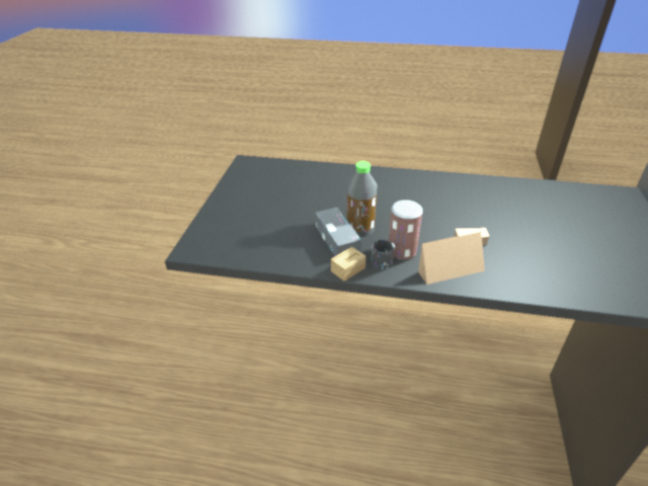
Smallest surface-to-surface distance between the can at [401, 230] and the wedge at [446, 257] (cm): 4 cm
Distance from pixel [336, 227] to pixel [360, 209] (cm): 7 cm
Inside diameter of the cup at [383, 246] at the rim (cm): 4 cm
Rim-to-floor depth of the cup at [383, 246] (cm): 4 cm
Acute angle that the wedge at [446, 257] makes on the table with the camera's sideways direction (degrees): 17 degrees
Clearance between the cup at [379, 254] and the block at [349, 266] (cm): 2 cm
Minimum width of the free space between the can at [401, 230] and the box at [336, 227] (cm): 6 cm
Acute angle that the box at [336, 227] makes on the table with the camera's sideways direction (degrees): 68 degrees
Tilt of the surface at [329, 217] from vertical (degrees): 90 degrees
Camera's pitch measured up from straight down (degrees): 51 degrees
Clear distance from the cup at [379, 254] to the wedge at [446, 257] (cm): 6 cm
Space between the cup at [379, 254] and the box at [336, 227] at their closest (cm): 3 cm
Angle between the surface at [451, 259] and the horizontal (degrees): 62 degrees
